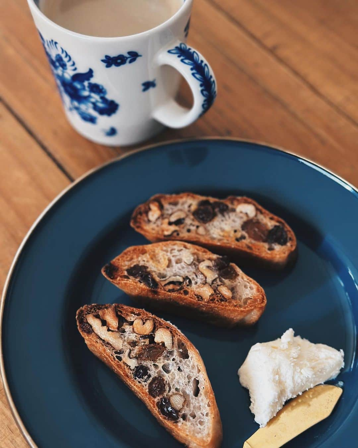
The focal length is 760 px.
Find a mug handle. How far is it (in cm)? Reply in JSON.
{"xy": [194, 81], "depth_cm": 38.3}
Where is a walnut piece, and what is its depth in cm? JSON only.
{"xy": [104, 332], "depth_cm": 36.6}
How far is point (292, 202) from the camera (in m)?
0.404
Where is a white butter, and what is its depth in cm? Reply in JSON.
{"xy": [285, 371], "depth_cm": 35.8}
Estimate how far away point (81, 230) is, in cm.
39.4
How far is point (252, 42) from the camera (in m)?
0.481
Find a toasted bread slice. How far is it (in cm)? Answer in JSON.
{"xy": [218, 226], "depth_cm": 40.1}
